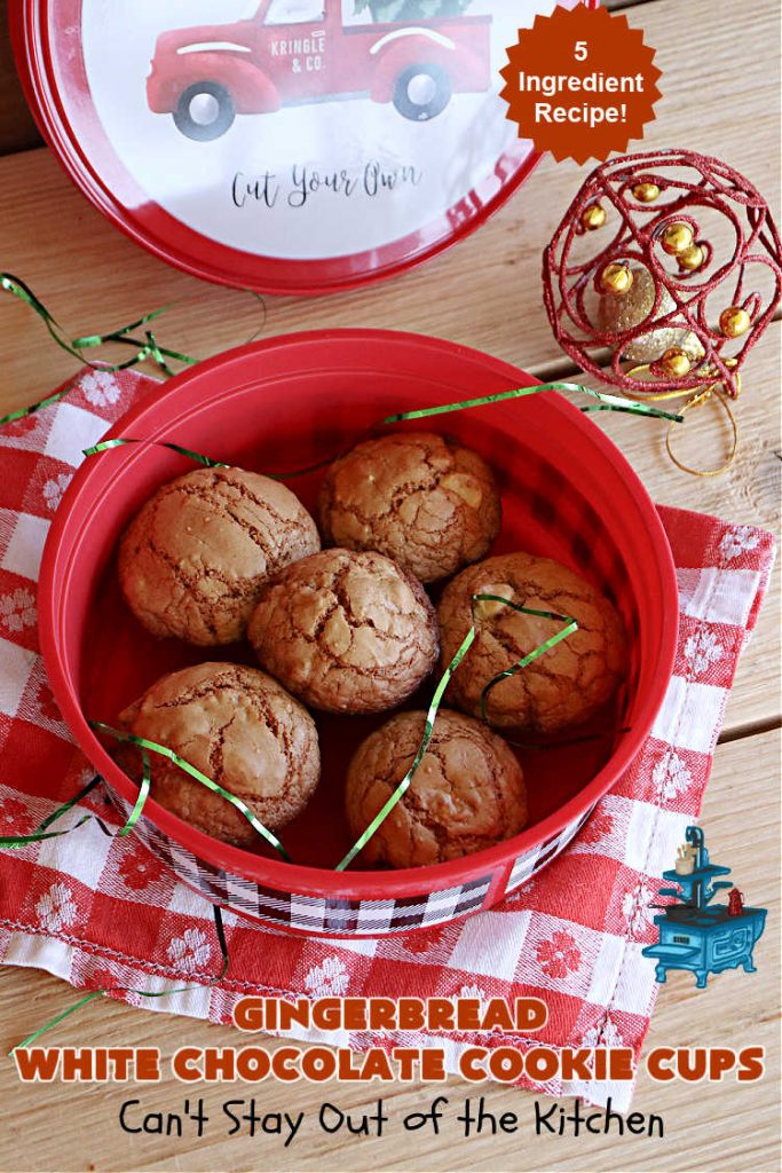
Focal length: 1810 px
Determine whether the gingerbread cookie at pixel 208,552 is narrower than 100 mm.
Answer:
Yep.
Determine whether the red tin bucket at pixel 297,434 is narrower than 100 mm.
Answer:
Nope.
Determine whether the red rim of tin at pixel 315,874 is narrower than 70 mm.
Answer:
Nope.
